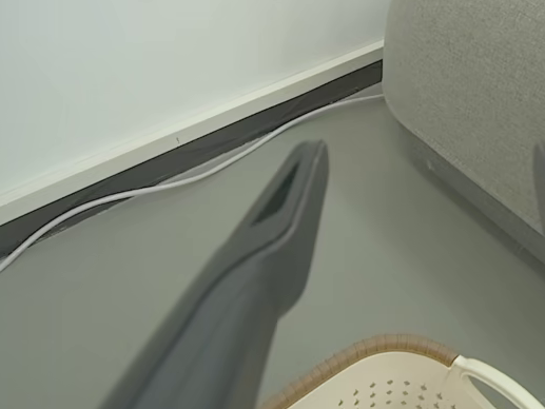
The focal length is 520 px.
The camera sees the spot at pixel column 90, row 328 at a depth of 522 mm.
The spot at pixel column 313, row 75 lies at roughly 647 mm from the camera.
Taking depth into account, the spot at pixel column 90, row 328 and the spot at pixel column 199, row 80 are 258 mm apart.
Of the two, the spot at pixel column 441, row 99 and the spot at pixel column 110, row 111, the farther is the spot at pixel column 110, row 111.
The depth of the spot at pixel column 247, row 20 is 557 mm.
